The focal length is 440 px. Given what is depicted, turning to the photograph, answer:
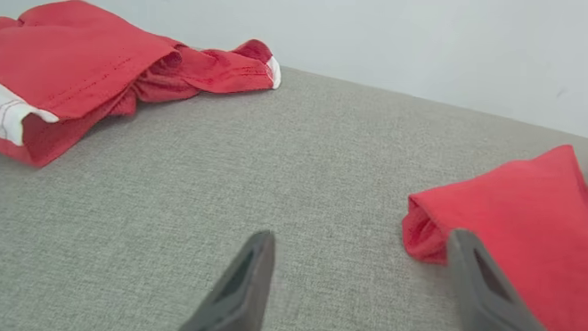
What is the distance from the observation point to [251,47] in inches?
16.83

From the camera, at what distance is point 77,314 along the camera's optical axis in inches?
7.56

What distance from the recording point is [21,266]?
21.1 centimetres

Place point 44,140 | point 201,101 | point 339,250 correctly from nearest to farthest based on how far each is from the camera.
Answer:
point 339,250 → point 44,140 → point 201,101

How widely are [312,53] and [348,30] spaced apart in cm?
6.1

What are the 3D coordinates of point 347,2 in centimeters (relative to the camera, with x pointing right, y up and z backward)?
(7.4, 21.7, -60.8)

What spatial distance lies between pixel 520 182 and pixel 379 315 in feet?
0.319

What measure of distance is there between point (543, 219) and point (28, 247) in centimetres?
24.3

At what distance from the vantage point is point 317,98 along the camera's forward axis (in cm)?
40.4

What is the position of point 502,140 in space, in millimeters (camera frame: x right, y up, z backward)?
(187, 24, -373)

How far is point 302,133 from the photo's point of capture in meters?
0.331

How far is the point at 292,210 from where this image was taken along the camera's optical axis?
0.251m

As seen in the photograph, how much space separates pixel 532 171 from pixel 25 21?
392 mm

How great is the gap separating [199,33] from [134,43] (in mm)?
352

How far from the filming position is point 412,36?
60.5 cm

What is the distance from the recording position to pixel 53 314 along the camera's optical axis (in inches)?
7.53

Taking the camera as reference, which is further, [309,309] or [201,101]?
[201,101]

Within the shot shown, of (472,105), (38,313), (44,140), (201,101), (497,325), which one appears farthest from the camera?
(472,105)

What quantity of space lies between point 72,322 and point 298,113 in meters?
0.228

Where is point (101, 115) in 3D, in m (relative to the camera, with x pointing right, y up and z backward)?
(-0.123, 0.031, -0.304)

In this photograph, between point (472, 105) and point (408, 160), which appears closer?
point (408, 160)

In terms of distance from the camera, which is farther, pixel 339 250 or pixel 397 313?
pixel 339 250

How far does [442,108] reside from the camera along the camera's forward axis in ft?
1.403
